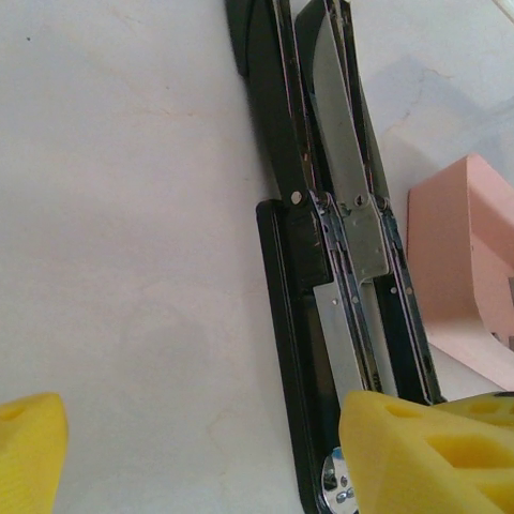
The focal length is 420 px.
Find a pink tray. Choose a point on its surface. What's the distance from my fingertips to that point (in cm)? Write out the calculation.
Where the fingertips would meet: pixel (203, 413), depth ≈ 9.4 cm
Pink tray: pixel (464, 246), depth ≈ 24.0 cm
Ahead = object depth − fingertip depth = 24.0 − 9.4 = 14.6 cm
Right of the fingertips ≈ 15.2 cm
Down from the fingertips ≈ -4.0 cm
Straight-line distance = √(ahead² + right² + down²) = √(14.6² + 15.2² + (-4.0)²) = 21.5 cm
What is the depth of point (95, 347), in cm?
14.9
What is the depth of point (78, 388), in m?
0.142
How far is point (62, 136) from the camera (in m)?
0.162
